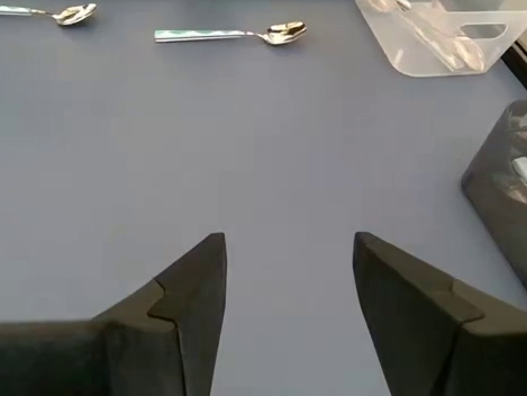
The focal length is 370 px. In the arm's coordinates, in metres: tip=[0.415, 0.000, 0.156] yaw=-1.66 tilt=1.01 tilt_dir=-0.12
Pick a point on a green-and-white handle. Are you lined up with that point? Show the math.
Green-and-white handle: pixel (166, 36)
Spot straight below the gripper: (254, 375)
Offset right in the picture ≈ -0.103 m
Offset up in the picture ≈ 0.358 m
Picture right, in the arm's axes = (cos(yaw), sin(yaw)) = (cos(-1.66), sin(-1.66)) = (-0.089, -0.996)
Picture up, in the arm's axes = (-sin(yaw), cos(yaw)) = (0.996, -0.089)
Move = offset right × picture right + offset up × picture up = -0.103 × (-0.089, -0.996) + 0.358 × (0.996, -0.089) = (0.366, 0.071) m
Target = tip + move = (0.415, 0.000) + (0.366, 0.071) = (0.781, 0.071) m
Length of the move = √(0.366² + 0.071²) = 0.373 m
Lined up (within 0.02 m)? 0.373 ≥ 0.02, so no
